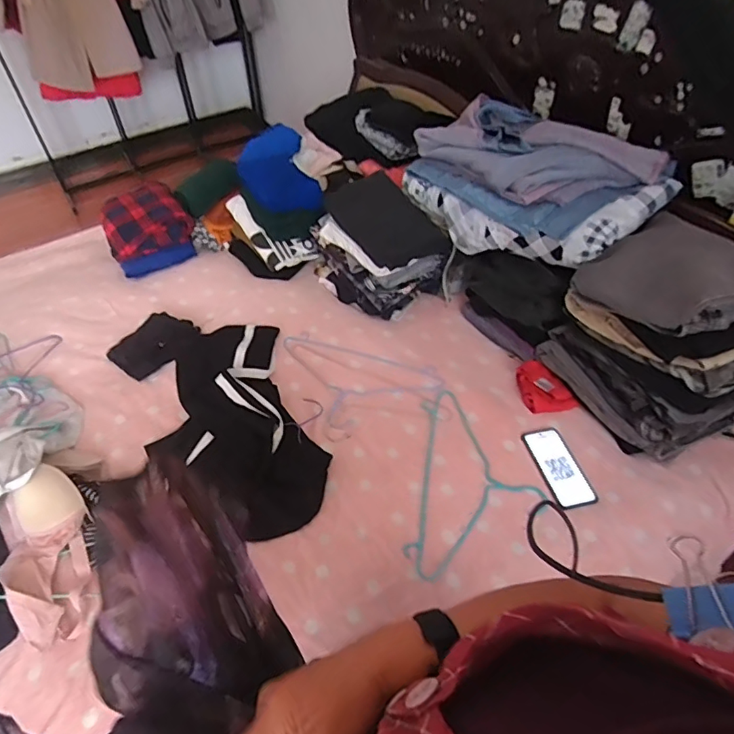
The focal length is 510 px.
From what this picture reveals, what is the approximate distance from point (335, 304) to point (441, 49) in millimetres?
953

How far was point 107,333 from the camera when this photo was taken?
1.249m

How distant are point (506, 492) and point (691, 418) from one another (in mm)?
335

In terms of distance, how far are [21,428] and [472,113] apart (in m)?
1.213

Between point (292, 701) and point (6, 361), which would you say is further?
point (6, 361)

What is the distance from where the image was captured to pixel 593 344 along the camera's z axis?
40.68 inches

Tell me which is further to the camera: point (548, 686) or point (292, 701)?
point (292, 701)

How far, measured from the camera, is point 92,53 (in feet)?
7.408

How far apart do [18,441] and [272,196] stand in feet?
2.742

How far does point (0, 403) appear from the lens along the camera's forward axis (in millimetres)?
1031

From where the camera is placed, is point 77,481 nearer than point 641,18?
Yes

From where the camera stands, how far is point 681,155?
1.208 metres

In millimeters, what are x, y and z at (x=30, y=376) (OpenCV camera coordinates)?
(-799, 24, 1139)

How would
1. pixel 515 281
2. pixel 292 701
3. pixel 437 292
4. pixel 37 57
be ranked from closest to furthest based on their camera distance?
pixel 292 701 → pixel 515 281 → pixel 437 292 → pixel 37 57

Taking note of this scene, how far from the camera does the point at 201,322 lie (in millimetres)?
1269

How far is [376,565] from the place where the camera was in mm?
865

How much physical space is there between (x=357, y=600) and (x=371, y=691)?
20.20 inches

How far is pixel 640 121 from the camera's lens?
1.244m

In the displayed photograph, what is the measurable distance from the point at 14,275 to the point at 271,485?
3.921 ft

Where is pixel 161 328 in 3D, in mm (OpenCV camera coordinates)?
(-514, -95, 1227)

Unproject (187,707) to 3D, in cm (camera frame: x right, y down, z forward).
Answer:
(-13.3, 25.3, 35.2)

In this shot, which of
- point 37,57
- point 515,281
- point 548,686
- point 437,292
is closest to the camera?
point 548,686

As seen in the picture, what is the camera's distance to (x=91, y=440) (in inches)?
39.37
